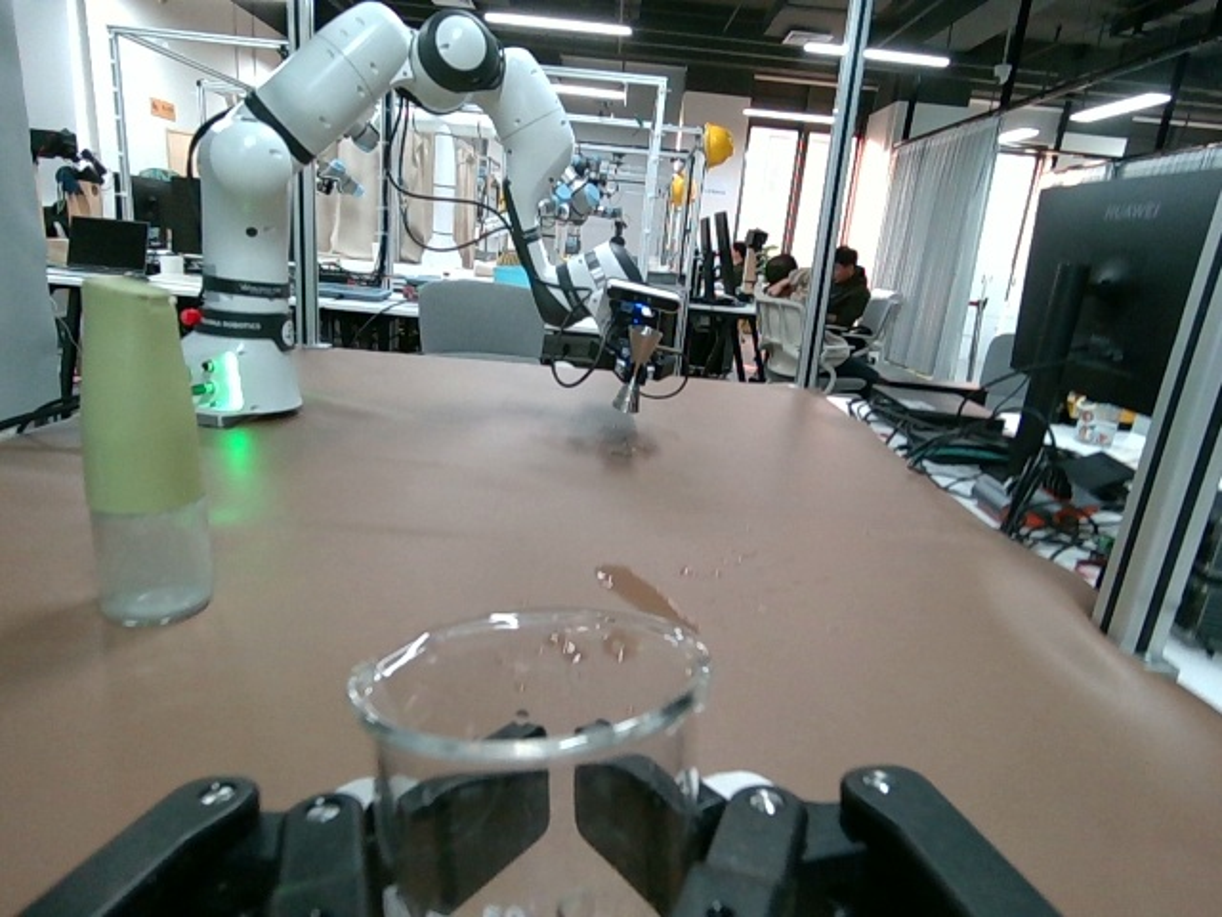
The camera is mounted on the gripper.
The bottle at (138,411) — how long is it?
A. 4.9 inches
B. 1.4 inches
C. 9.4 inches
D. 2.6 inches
C
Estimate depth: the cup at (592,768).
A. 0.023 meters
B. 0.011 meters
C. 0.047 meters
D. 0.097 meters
D
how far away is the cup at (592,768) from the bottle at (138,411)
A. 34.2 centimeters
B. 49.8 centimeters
B
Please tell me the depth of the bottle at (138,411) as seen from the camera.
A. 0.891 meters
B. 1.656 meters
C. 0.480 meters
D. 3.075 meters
C
